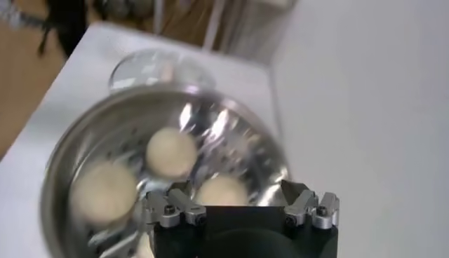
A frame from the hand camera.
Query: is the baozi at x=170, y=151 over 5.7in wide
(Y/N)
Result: N.
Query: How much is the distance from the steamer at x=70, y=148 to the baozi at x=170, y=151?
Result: 12.2cm or so.
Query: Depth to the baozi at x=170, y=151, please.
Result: Maybe 33.2cm.
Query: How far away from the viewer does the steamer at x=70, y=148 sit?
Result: 27.3cm.
